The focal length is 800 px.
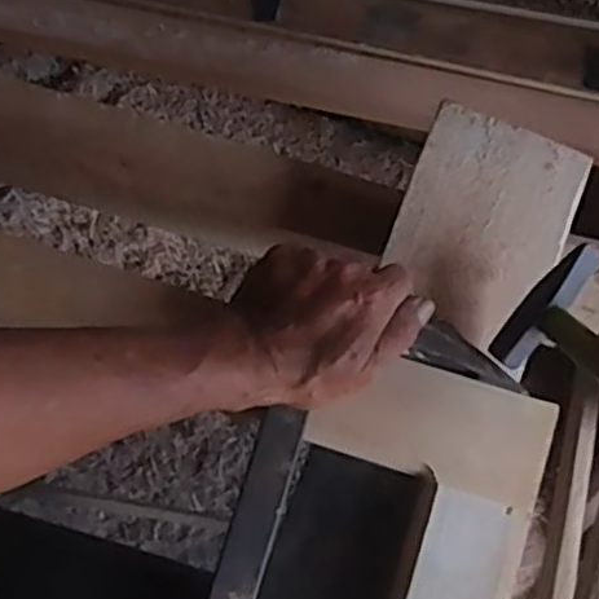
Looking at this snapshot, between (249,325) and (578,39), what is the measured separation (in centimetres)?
45.8

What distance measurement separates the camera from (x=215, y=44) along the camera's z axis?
2.428 feet

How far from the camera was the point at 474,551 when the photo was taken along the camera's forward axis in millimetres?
491

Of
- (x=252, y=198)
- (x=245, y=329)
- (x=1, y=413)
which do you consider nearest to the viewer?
(x=1, y=413)

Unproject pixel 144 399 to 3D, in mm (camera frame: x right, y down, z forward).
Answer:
(-79, 51, 410)

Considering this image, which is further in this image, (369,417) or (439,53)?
(439,53)

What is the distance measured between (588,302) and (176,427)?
74.9 centimetres

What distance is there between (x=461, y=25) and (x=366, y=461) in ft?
1.41

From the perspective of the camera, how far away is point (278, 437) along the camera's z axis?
500 millimetres

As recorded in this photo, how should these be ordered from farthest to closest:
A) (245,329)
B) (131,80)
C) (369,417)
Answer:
(131,80)
(369,417)
(245,329)

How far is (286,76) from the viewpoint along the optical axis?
763mm

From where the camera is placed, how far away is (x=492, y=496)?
0.50 m

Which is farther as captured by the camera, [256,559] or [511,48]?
[511,48]

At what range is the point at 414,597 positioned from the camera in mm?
492

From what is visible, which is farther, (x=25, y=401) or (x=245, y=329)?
(x=245, y=329)

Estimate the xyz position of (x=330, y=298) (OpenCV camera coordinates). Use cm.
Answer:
(1.9, -0.1, 47.5)

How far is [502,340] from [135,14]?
466mm

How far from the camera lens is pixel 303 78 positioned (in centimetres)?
76.0

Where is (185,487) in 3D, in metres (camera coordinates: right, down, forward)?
(-0.169, 0.279, 1.195)

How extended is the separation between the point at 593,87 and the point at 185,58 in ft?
1.23

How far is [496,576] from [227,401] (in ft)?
0.66

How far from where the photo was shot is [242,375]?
0.44m

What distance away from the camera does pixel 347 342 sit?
468mm
